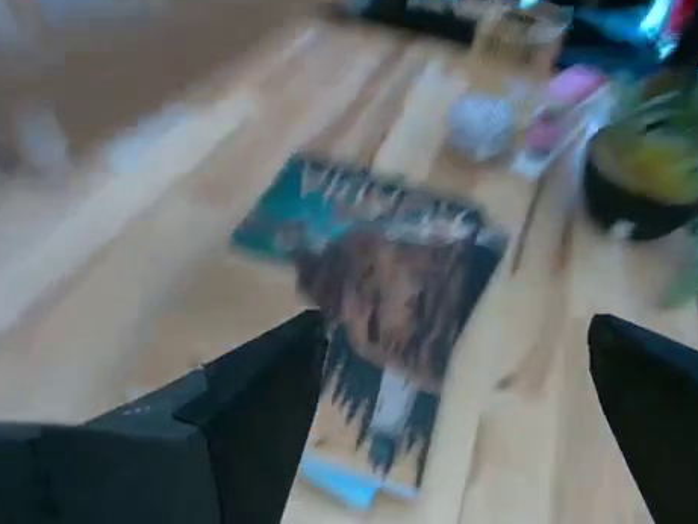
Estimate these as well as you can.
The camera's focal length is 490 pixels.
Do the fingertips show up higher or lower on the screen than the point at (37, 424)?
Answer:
higher
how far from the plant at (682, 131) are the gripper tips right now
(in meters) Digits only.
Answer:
0.344
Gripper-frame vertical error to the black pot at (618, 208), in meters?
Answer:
0.040 down
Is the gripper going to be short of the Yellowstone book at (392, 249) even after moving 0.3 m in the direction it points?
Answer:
no
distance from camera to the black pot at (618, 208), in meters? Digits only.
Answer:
0.385
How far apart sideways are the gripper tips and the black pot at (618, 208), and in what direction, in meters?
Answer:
0.154 right
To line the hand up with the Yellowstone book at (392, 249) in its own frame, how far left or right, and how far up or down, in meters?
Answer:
0.022 left; 0.055 down
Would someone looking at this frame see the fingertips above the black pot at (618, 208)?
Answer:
no
